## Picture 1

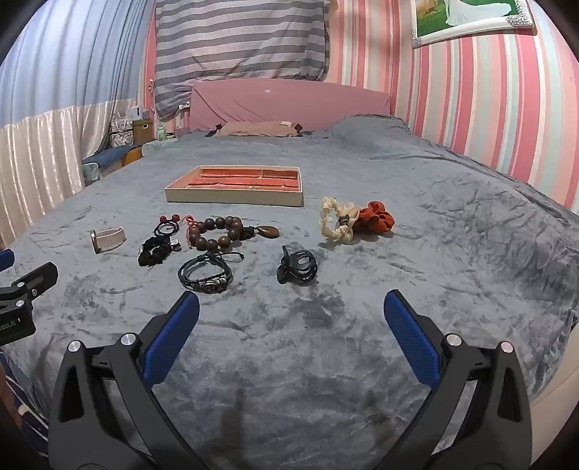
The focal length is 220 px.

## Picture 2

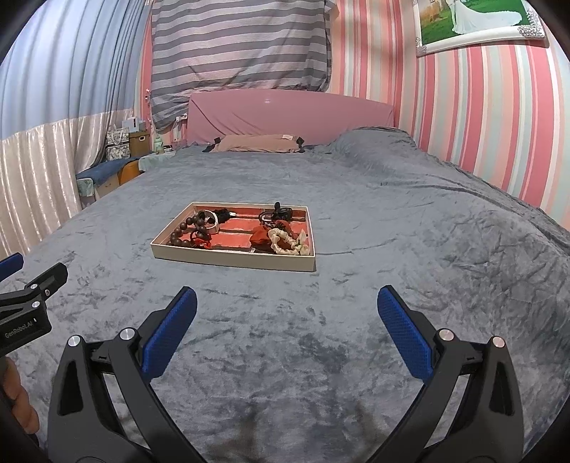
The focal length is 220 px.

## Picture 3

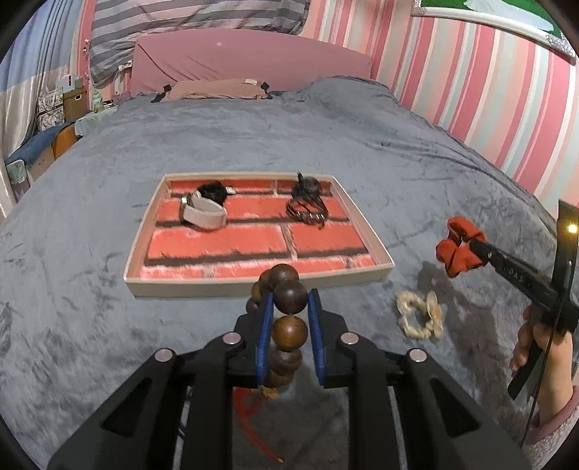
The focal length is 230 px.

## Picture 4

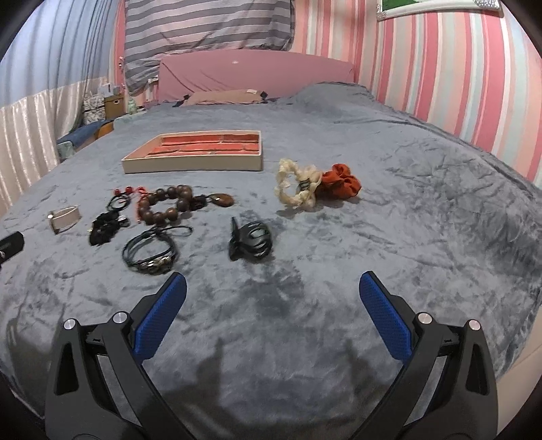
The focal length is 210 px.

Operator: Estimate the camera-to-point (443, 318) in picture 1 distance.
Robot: approximately 8.8 inches
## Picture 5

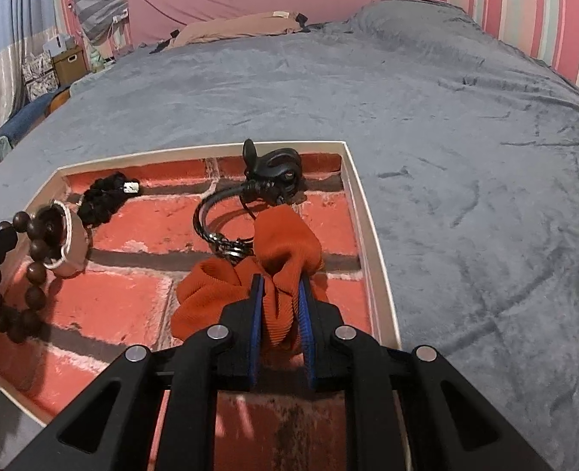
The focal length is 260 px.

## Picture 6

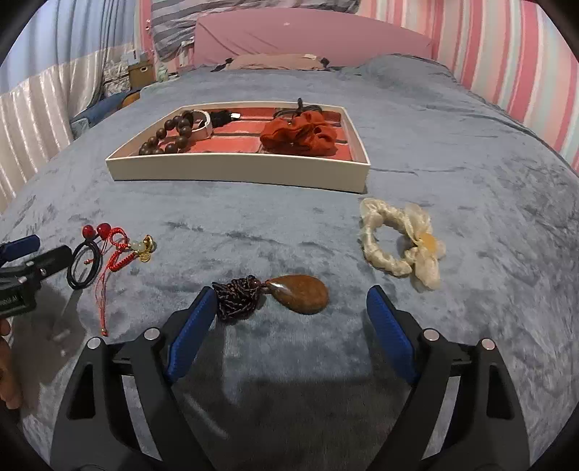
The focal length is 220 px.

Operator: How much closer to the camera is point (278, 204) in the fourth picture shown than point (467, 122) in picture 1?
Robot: 23.8 inches
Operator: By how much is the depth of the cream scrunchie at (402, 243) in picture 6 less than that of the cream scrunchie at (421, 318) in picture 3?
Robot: 3.0 inches
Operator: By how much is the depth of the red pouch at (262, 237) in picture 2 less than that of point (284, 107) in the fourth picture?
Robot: 37.2 inches
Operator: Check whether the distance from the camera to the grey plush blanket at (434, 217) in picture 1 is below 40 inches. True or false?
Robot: true
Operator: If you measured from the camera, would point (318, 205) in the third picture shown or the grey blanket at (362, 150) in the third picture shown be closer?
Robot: point (318, 205) in the third picture shown
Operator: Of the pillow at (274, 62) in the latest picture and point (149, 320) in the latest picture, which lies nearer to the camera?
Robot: point (149, 320) in the latest picture
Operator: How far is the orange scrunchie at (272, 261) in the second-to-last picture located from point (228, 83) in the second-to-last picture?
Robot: approximately 17.8 inches
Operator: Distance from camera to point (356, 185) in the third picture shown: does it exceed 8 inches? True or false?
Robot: true
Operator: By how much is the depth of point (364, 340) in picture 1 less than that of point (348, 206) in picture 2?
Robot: 19.6 inches
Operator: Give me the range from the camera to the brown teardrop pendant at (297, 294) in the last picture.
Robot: approximately 5.3 inches
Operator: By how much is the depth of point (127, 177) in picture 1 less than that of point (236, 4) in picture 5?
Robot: 15.0 inches
